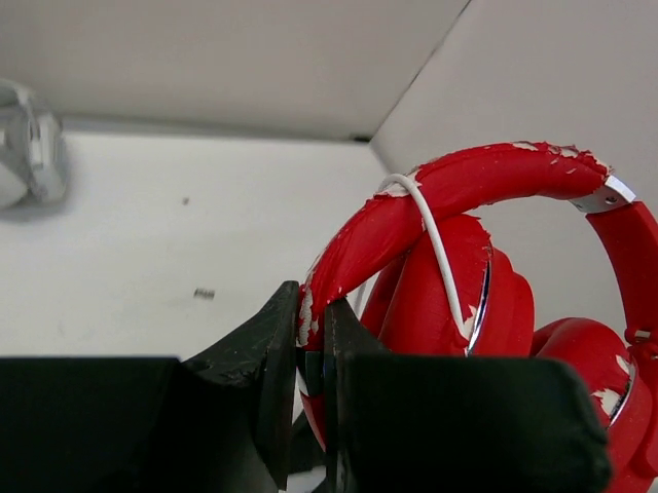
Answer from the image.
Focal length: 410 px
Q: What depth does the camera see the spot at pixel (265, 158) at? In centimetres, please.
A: 80.1
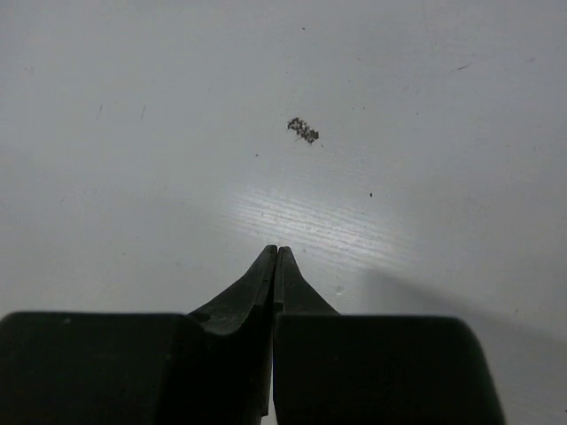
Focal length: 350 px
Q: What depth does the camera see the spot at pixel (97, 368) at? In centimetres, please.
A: 3.1
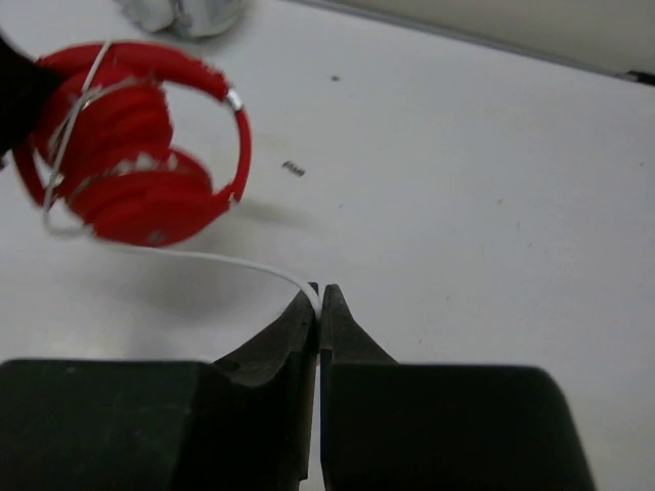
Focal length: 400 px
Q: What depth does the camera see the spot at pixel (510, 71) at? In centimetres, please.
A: 62.5
